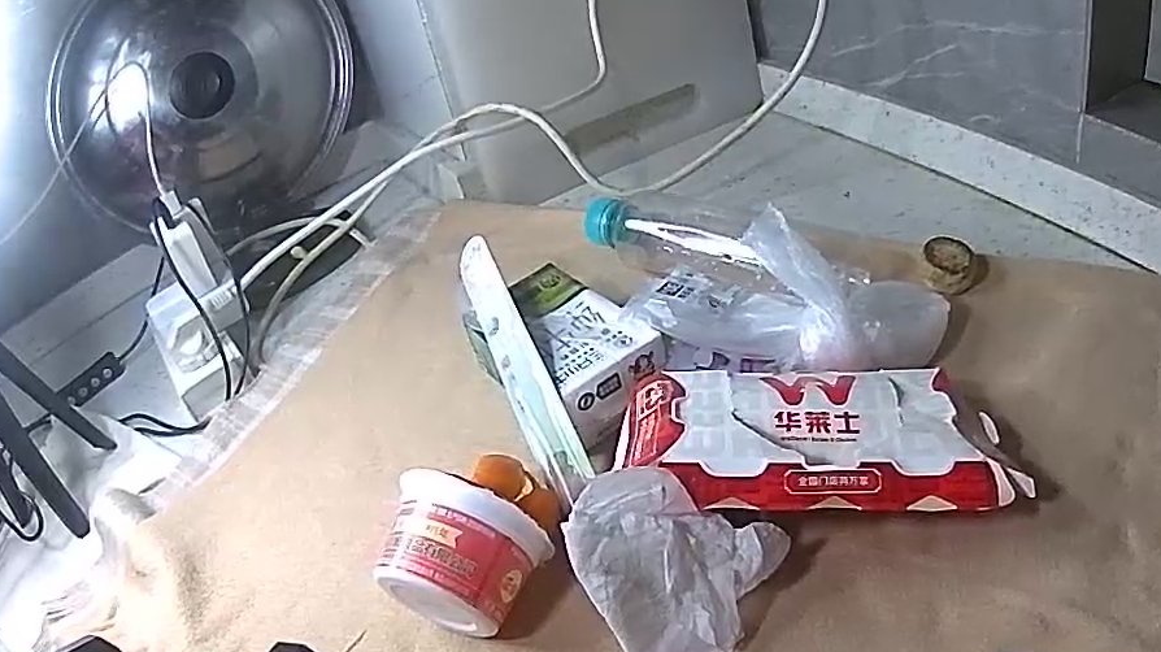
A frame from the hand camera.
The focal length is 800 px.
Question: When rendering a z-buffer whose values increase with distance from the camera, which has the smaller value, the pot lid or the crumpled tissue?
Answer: The crumpled tissue

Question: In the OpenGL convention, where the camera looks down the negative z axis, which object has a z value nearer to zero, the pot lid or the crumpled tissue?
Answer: The crumpled tissue

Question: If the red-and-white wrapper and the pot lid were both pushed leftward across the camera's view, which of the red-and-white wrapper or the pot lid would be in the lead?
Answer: The pot lid

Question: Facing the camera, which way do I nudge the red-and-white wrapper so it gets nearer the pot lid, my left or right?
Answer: Right

